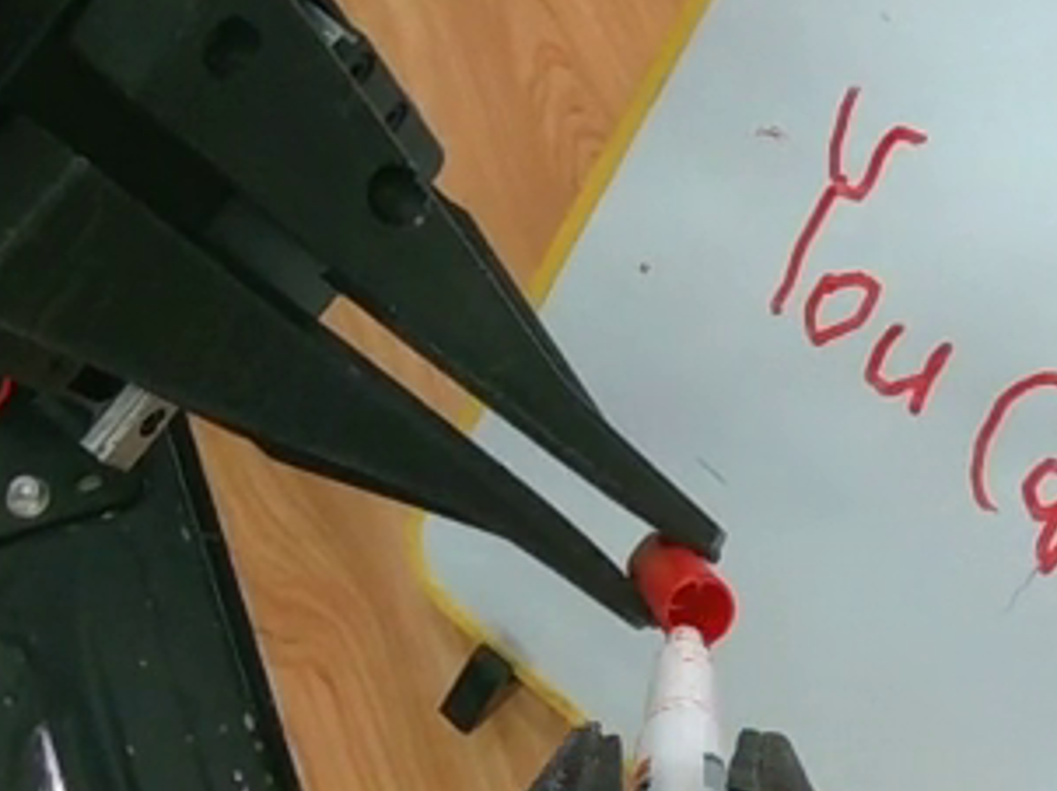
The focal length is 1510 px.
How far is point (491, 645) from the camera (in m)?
0.48
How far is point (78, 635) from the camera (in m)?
0.49
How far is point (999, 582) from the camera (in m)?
0.40
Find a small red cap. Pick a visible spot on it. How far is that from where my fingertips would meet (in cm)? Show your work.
Where the fingertips would meet: at (685, 768), depth ≈ 14.9 cm
Small red cap: at (680, 586), depth ≈ 23.1 cm
Forward = object depth - fingertip depth = 23.1 - 14.9 = 8.2 cm
Right of the fingertips ≈ -0.4 cm
Down from the fingertips ≈ -1.7 cm
Straight-line distance = √(forward² + right² + down²) = √(8.2² + (-0.4)² + (-1.7)²) = 8.4 cm
